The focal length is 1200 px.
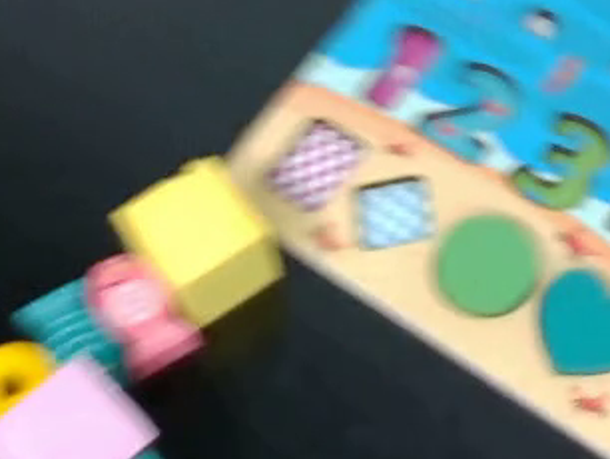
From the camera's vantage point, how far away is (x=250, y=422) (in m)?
0.374

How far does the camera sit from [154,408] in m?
0.377

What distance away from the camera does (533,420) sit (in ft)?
1.218

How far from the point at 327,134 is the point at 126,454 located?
0.444 ft

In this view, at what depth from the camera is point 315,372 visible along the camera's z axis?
38.0 cm

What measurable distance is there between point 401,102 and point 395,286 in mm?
70

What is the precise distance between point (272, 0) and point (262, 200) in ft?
0.269

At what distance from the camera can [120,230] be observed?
1.327 ft

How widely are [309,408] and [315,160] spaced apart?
8.8 cm

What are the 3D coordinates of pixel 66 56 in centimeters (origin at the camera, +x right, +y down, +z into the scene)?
(-8.5, -6.2, 43.5)

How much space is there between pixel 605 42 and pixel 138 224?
0.181 m

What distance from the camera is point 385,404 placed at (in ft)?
1.230

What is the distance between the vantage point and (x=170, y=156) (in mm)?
416

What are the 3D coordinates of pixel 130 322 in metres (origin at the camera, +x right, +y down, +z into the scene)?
(-0.053, 0.028, 0.368)

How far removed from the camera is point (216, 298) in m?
0.378

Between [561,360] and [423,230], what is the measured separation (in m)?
0.062

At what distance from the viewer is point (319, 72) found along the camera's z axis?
0.428 metres

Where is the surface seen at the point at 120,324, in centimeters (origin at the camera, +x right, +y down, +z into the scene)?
(-5.6, 2.9, 36.8)
